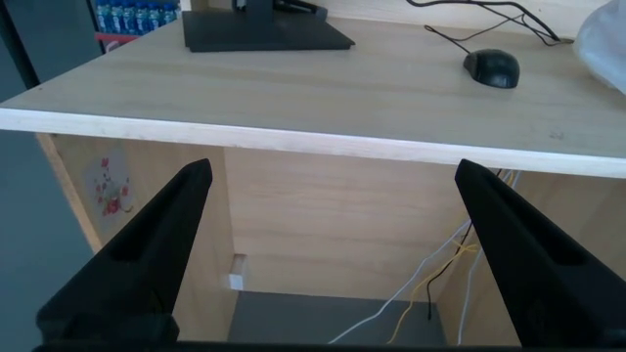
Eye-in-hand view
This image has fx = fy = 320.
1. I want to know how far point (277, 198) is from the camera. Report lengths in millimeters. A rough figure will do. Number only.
829
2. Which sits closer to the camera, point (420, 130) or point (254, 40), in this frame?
point (420, 130)
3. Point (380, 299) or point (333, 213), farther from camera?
point (380, 299)
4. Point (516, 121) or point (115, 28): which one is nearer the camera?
point (516, 121)
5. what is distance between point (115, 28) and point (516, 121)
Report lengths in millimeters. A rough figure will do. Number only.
1247
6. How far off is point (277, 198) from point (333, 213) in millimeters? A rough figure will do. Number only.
157
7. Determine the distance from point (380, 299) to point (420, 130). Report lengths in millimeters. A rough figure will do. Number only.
985
